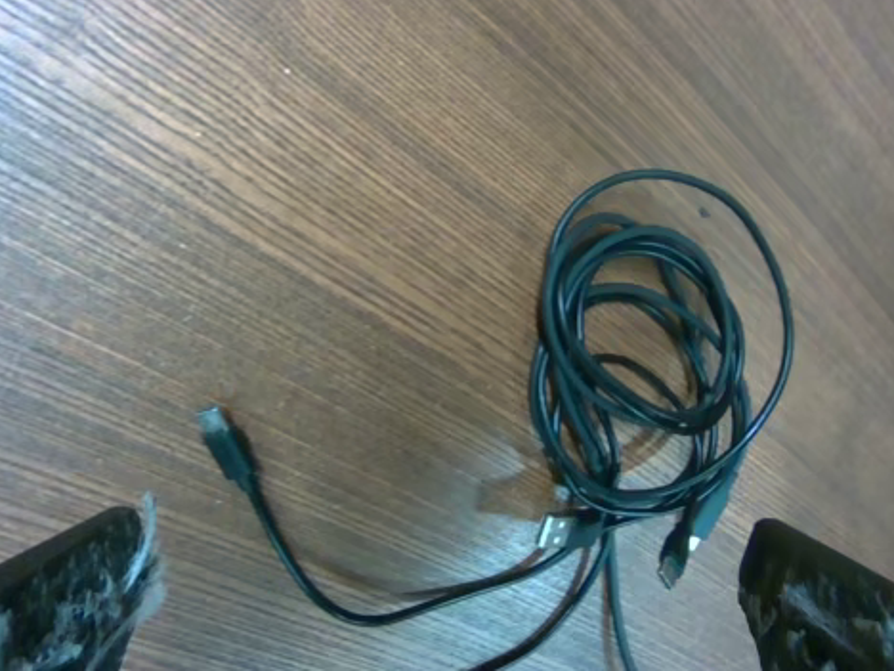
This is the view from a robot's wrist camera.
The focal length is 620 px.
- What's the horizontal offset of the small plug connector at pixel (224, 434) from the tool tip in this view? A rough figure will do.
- left by 7 cm
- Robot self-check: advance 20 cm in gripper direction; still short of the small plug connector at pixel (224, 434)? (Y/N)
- N
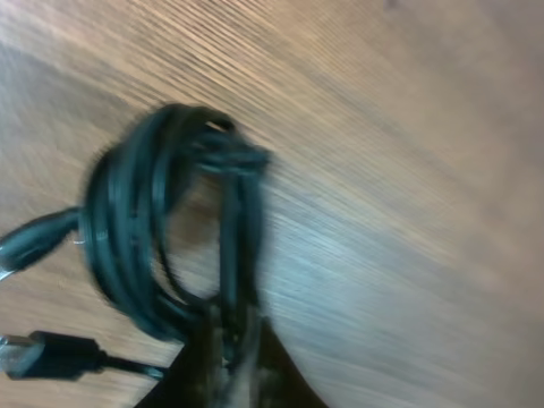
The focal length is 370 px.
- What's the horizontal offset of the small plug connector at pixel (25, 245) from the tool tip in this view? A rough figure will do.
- left by 8 cm
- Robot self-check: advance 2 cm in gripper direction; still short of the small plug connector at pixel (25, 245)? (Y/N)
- Y
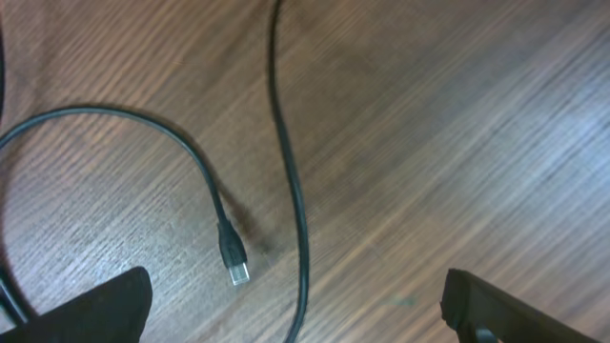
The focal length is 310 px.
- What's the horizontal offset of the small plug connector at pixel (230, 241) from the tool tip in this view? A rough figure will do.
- left by 3 cm
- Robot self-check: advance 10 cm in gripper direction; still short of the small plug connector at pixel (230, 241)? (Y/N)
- N
